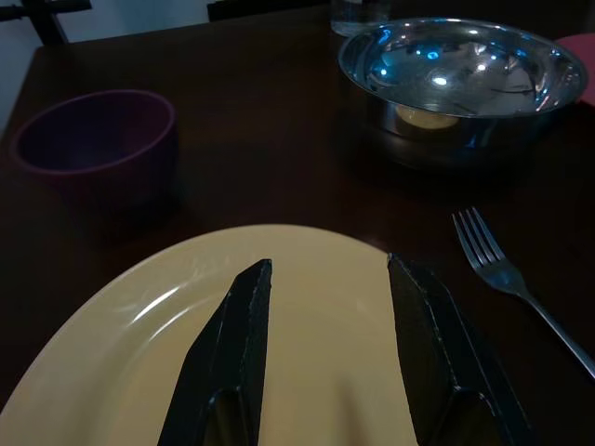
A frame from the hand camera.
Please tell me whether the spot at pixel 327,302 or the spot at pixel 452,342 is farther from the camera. the spot at pixel 327,302
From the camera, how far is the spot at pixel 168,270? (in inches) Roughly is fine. 8 inches
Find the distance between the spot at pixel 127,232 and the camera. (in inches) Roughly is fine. 10 inches
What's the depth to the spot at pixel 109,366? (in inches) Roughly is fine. 7 inches
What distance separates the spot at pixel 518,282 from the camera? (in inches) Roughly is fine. 8 inches
